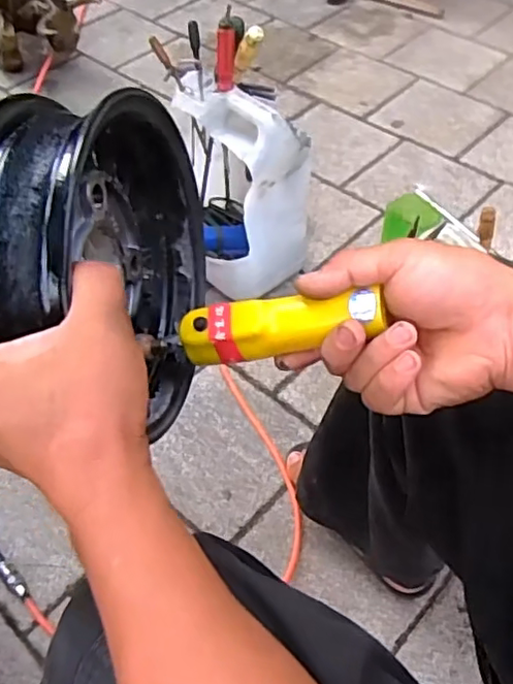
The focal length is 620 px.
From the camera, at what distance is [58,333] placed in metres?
0.290

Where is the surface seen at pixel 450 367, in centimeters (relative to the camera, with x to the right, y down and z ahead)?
(11.6, 1.6, 37.4)

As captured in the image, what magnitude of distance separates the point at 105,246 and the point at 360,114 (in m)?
1.276

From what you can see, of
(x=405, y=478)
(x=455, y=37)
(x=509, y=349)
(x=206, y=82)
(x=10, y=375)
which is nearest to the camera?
(x=10, y=375)

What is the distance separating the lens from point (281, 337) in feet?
1.360

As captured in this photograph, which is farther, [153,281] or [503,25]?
[503,25]

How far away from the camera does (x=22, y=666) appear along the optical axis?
2.441 ft

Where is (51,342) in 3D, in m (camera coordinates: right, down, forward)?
(-0.095, 0.000, 0.289)

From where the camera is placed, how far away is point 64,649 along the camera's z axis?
321 millimetres

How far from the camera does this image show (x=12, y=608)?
31.07 inches

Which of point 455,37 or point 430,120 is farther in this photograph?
point 455,37

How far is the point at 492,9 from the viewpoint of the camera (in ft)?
6.022

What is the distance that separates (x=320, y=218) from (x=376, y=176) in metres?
0.200

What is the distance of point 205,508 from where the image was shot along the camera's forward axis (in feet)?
2.928

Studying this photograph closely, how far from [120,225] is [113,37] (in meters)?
1.481

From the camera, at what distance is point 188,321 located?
42.9cm

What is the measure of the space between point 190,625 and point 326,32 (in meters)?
1.831

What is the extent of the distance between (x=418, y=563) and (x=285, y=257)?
0.593 m

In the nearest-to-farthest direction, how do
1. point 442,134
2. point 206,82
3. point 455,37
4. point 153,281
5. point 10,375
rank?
point 10,375, point 153,281, point 206,82, point 442,134, point 455,37

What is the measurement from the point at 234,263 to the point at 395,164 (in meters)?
0.556

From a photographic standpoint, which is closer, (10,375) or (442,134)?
(10,375)

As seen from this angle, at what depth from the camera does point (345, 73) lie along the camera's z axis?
164.3cm

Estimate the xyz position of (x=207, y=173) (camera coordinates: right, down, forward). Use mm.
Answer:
(-89, -307, 1163)
